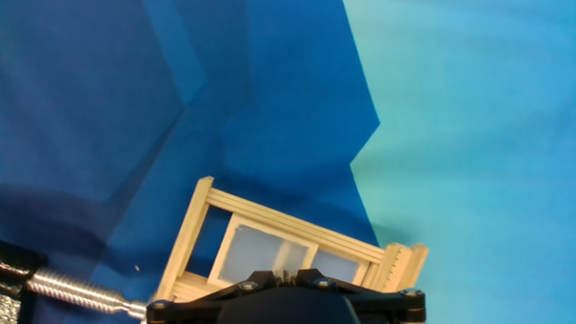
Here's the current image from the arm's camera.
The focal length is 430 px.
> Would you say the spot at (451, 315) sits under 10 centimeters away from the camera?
nope
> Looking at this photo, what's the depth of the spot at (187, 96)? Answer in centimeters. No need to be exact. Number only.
27
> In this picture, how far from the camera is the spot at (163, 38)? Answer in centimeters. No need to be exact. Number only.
26
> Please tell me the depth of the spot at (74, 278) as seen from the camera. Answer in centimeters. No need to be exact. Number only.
26
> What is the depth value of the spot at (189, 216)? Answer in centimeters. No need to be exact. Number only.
26
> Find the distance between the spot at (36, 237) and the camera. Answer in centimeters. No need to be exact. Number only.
28
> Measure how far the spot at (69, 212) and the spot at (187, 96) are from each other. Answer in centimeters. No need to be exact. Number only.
11
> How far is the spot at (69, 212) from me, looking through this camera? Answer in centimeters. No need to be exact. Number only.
28
